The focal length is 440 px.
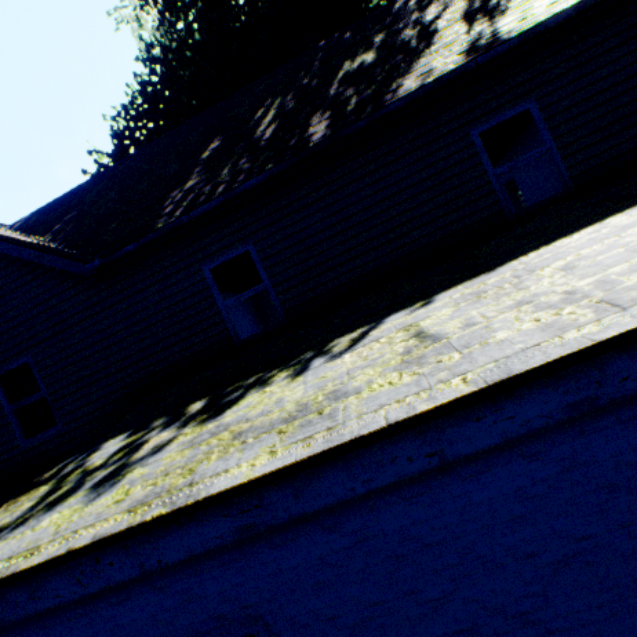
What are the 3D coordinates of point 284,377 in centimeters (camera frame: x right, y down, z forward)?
(-35, 61, 446)

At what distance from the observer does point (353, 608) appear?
270cm

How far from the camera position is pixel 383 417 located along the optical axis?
8.56ft

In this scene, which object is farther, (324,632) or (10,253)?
(10,253)

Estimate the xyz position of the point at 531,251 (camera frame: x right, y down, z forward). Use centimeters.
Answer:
(222, -68, 477)

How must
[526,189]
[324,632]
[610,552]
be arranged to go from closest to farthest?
1. [610,552]
2. [324,632]
3. [526,189]

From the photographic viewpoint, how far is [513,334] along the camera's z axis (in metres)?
2.93

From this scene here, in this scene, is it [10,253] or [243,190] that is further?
[10,253]

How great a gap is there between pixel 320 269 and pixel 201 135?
600 centimetres

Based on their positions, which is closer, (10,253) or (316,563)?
(316,563)

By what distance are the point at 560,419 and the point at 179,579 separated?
8.53 ft

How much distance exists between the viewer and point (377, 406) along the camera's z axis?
2.80m

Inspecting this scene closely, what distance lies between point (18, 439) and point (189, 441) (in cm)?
691

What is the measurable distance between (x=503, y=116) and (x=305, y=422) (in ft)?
21.3

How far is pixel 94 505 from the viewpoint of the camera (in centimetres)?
337

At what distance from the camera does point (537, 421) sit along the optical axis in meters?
2.49

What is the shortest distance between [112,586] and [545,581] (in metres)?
2.81

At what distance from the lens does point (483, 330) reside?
10.6 ft

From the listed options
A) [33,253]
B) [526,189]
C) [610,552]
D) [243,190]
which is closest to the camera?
[610,552]

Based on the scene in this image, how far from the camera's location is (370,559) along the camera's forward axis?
2.68 metres

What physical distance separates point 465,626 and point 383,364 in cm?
178

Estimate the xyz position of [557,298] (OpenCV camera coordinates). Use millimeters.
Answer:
(1667, -129, 3183)

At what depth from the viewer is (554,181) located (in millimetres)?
11755
